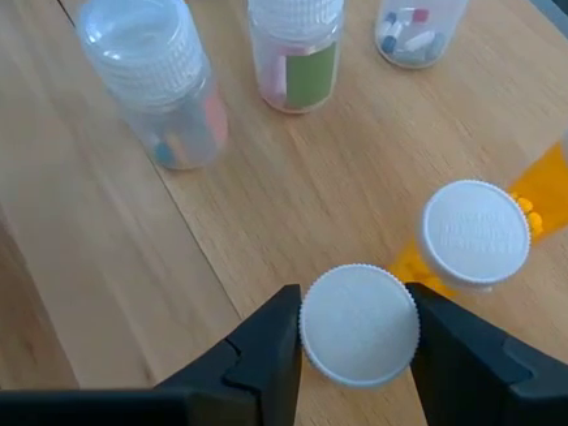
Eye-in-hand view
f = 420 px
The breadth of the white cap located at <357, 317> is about 25 millimeters.
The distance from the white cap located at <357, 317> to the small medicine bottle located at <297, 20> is 100 millimeters.
